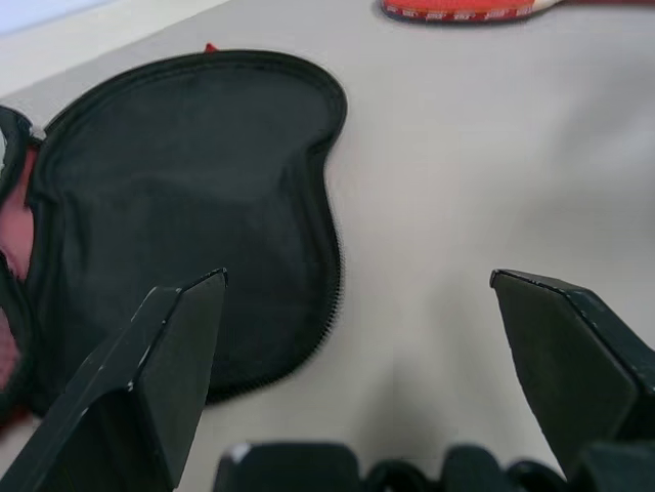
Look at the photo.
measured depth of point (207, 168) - 20.6 cm
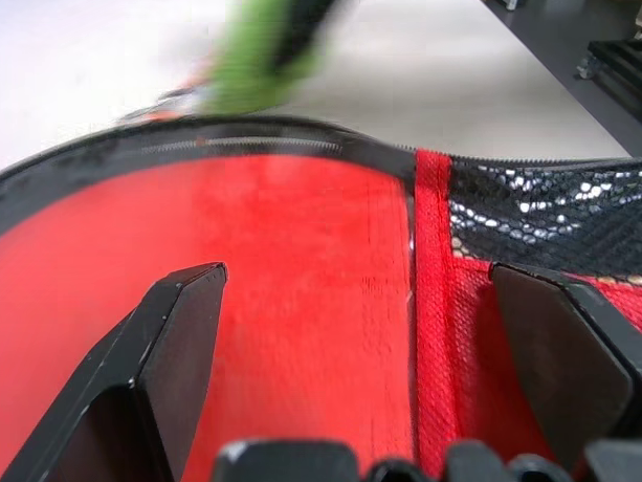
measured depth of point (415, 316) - 10.8 cm
